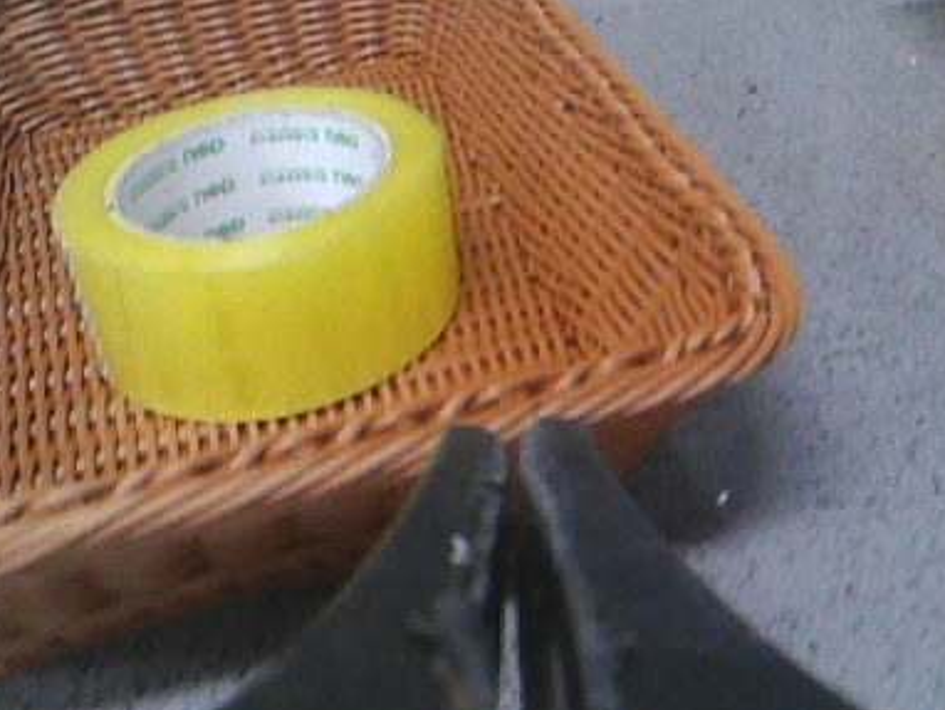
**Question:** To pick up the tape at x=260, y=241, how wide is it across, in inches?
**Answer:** ~4.0 inches

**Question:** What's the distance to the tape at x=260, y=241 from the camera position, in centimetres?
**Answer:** ~31.3 centimetres

